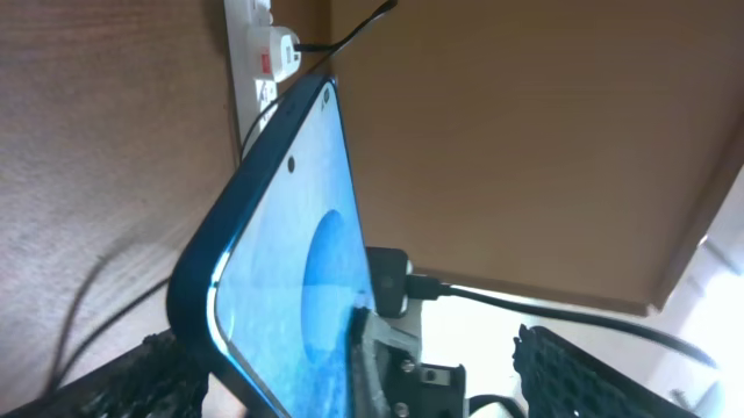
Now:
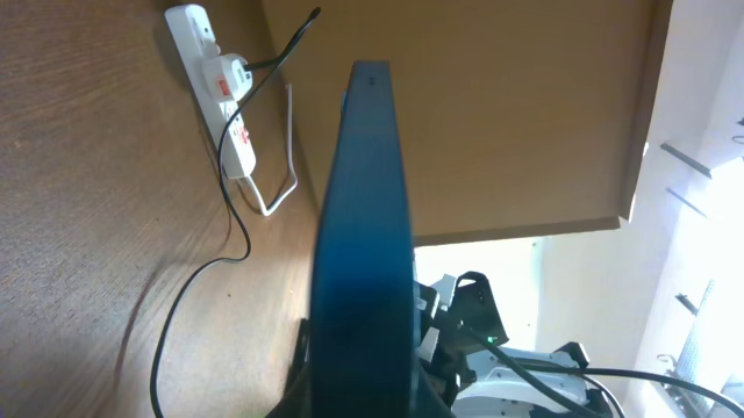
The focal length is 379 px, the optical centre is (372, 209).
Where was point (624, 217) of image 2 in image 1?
[656, 307]
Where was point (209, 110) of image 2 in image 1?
[243, 86]
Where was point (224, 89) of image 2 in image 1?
[266, 66]
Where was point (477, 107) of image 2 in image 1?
[529, 151]
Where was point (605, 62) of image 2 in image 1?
[683, 137]
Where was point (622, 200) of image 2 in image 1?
[659, 286]
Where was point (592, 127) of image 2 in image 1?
[648, 203]
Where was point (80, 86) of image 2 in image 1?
[84, 16]
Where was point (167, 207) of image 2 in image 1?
[162, 187]
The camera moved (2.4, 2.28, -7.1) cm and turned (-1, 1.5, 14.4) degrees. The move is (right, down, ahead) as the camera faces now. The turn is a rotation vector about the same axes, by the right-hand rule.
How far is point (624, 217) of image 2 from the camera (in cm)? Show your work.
Match in image 1: (656, 307)
Lens distortion: small
Corrected for the turn = (656, 307) rotated by (1, -1.5, -14.4) degrees = (654, 228)
Disparity in x = 654 - 624 = 30 px
Pixels from centre = 654 - 372 = 282 px
Depth = (focal length × move right - pixels from centre × move ahead) / disparity = (379 × 2.4 - 282 × (-7.1)) / 30 = (909.6 - (-2002.2)) / 30 = 2911.8 / 30 = 97.1 cm
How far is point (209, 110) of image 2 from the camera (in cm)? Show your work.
Match in image 1: (243, 86)
Lens distortion: small
Corrected for the turn = (243, 86) rotated by (1, -1.5, -14.4) degrees = (203, 115)
Disparity in x = 203 - 209 = -6 px, too small to triangulate
Depth ≈ 45.0 cm
